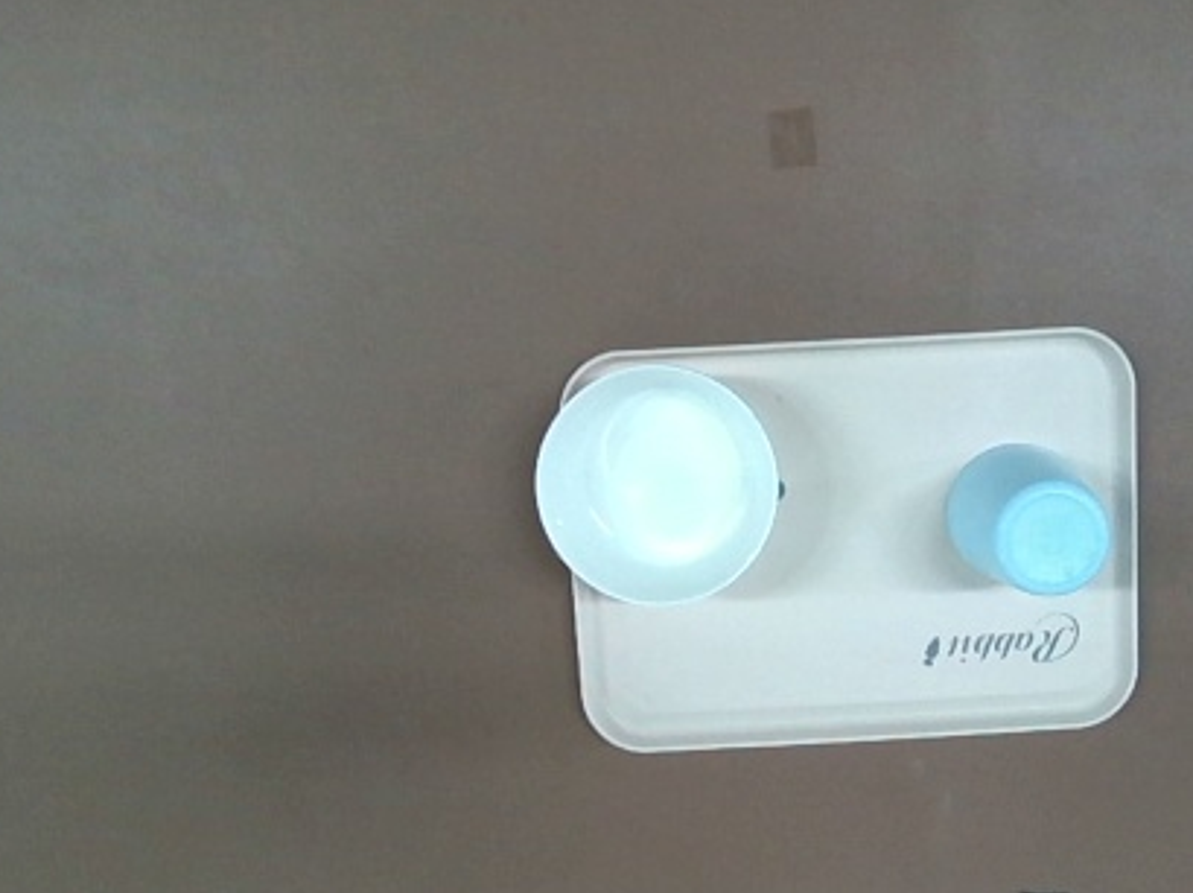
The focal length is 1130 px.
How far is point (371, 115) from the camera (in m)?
0.58
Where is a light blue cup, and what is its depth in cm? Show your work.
Pixel: (1025, 520)
Opposite edges: (978, 569), (1074, 480)
Apparent size = √((1074 − 978)² + (569 − 480)²) = 131 px
True size ≈ 6.4 cm
Distance from the camera = focal length × true size / apparent size = 1130 × 6.4 / 131 = 55.2 cm
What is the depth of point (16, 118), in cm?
58.2
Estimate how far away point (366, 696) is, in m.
0.62
